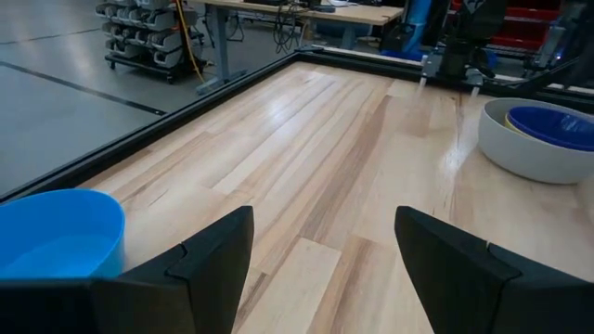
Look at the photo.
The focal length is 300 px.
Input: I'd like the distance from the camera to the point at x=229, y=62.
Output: ~3205 mm
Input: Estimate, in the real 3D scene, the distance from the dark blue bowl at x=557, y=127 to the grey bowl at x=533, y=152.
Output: ~123 mm
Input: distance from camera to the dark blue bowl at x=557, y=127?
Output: ~431 mm
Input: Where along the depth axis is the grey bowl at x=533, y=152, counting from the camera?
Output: ~359 mm
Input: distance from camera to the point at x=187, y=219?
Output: ~295 mm
